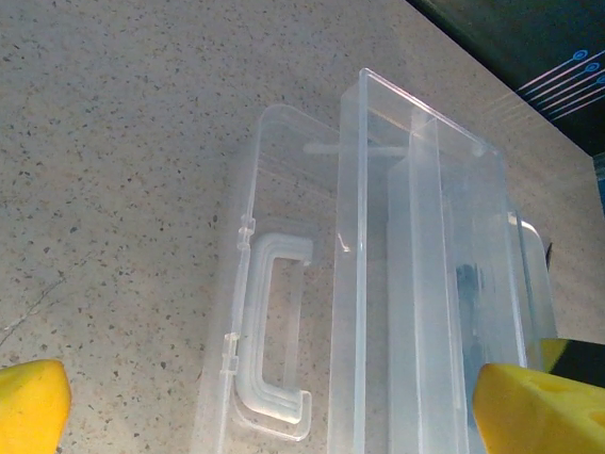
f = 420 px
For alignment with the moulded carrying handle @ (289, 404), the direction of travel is right.
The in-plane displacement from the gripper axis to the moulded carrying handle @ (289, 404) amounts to 1.3 centimeters right and 15.7 centimeters down.
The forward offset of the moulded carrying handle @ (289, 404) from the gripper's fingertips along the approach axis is 12.9 centimeters.
